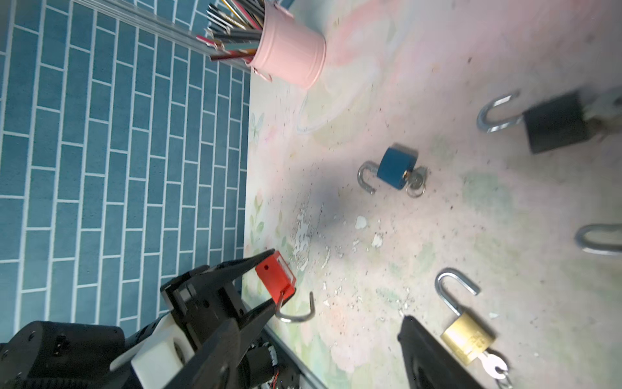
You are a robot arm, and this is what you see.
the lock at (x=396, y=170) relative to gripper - right 94 millimeters, up 6 millimeters, forward 177 millimeters
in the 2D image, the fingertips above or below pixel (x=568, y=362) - above
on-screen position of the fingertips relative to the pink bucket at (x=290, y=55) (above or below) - below
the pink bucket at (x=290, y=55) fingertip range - 388 millimeters
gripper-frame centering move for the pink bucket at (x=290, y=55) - left 38 millimeters, up 129 millimeters
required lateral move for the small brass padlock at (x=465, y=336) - right
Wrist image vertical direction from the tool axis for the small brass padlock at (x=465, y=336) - down
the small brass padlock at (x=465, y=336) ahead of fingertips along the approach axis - 60 millimeters
